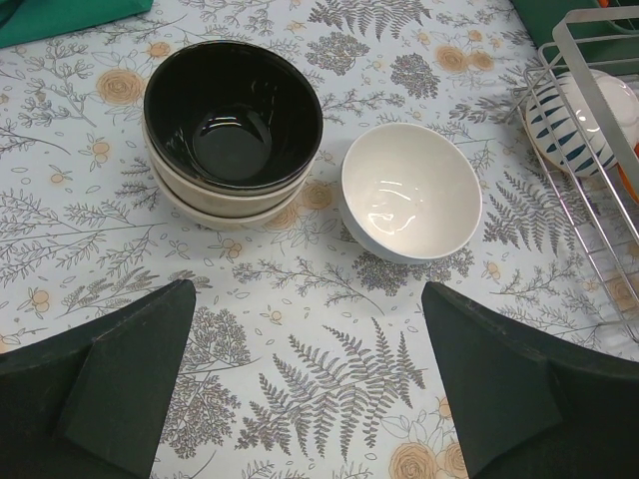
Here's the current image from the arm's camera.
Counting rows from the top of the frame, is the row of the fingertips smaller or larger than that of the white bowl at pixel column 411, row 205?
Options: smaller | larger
larger
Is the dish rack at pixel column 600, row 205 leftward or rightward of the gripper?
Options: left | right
right
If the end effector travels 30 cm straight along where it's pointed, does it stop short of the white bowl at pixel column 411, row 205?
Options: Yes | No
No
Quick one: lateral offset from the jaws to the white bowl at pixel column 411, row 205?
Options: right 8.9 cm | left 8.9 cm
right 8.9 cm
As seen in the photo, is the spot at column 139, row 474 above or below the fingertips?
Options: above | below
below
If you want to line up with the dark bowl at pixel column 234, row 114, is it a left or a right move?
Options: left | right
left
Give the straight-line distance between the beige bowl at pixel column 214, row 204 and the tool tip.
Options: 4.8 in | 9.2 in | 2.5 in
4.8 in
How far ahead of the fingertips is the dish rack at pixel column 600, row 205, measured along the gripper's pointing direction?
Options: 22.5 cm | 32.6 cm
22.5 cm
